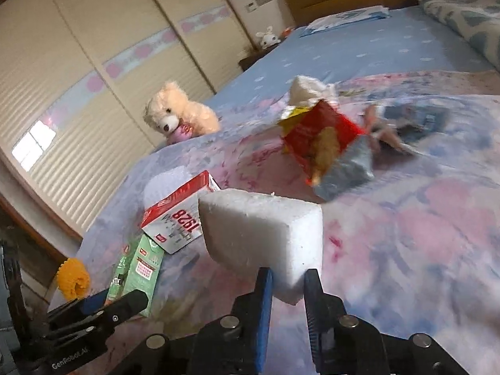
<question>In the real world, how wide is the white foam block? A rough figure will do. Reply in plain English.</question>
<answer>Something like 0.05 m.</answer>
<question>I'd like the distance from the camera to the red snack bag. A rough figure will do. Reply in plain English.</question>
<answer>That's 0.18 m.</answer>
